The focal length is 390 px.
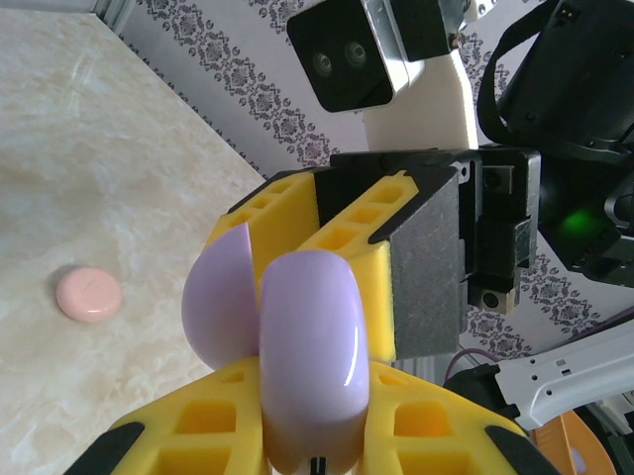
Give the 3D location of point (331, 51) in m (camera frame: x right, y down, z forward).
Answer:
(0.008, -0.071, 0.145)

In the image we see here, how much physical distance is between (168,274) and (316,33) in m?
0.32

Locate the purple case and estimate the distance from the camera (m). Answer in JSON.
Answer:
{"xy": [309, 341], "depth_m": 0.066}

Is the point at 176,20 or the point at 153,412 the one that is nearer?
the point at 153,412

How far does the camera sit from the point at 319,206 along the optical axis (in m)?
0.16

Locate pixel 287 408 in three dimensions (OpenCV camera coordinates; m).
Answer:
(-0.004, 0.028, 0.064)

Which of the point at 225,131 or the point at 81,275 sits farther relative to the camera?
the point at 225,131

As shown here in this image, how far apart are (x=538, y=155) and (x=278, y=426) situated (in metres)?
0.12

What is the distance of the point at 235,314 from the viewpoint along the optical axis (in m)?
0.09

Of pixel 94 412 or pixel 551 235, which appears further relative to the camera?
pixel 94 412

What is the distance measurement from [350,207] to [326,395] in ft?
0.22

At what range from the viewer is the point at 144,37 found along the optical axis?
2.234ft

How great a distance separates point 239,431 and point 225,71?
70.4cm

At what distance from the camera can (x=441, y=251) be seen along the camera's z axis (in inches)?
4.42

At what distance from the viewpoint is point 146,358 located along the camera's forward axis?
1.099 feet

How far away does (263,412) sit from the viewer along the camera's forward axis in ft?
0.22

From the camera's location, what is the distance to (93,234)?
0.37 m

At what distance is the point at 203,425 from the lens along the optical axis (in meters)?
0.07
